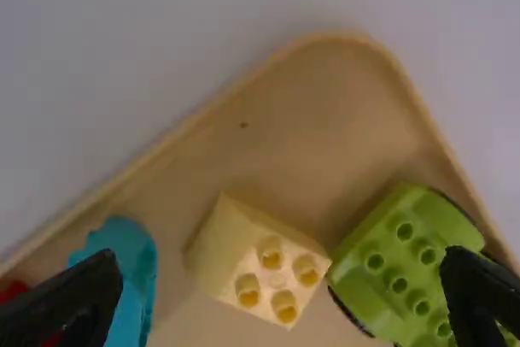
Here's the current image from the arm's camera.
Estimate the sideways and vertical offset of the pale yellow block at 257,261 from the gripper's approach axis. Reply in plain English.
It's 0.9 cm to the left and 2.1 cm down.
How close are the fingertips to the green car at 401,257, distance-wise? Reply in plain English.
Around 6.3 cm, I'd say.
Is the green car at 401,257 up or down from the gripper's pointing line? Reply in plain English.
To aim directly at the green car at 401,257, the end effector must shift, in its own frame, down.
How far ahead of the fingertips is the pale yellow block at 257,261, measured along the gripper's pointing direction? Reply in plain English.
The pale yellow block at 257,261 is 2.3 cm ahead.
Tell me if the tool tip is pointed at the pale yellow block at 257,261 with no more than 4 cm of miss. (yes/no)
yes
